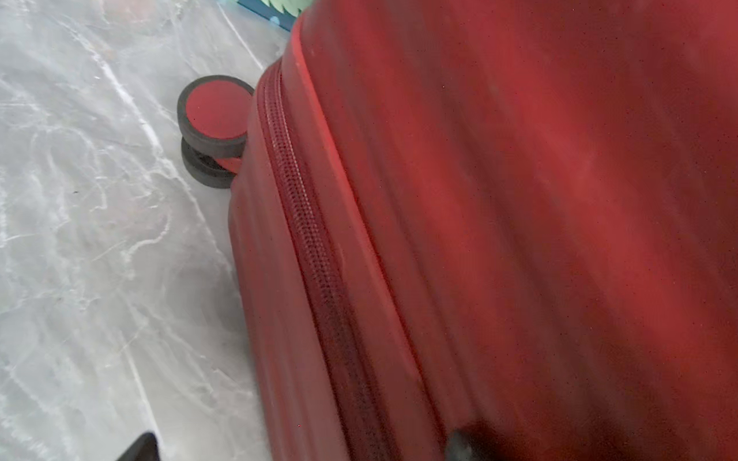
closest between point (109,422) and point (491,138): point (491,138)
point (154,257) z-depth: 22.0 cm
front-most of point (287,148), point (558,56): point (558,56)
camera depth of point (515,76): 7.6 cm
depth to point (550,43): 7.2 cm
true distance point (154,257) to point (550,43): 22.6 cm
